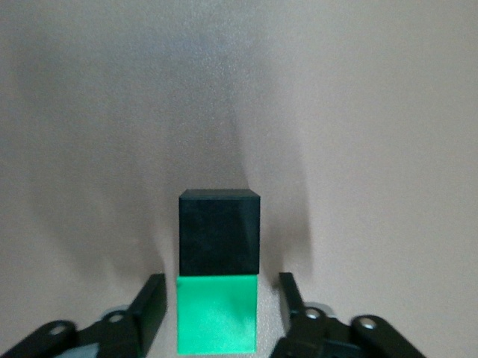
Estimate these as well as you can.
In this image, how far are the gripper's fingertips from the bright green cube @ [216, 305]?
1.7 inches away.
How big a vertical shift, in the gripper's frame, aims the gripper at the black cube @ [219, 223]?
About 1.8 inches up.
